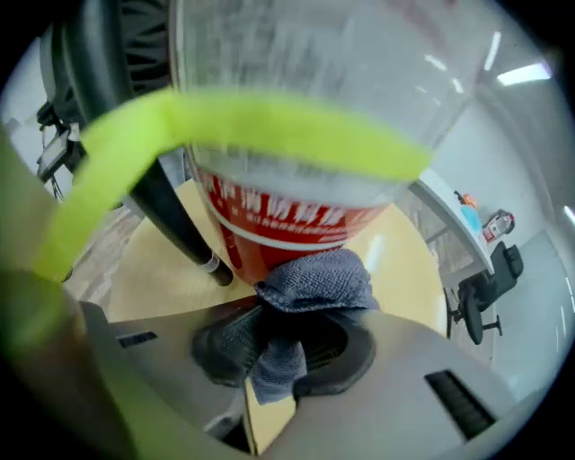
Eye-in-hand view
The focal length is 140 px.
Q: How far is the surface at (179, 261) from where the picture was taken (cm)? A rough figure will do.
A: I'd estimate 15 cm.
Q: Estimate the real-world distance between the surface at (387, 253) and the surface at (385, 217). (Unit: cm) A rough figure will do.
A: Looks like 10 cm.
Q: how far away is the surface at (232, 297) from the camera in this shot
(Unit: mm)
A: Estimated at 146 mm.
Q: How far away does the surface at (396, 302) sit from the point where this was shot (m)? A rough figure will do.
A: 0.17 m from the camera.
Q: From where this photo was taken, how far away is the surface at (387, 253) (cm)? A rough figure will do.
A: It's 22 cm away.
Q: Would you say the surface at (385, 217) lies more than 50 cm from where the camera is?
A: no
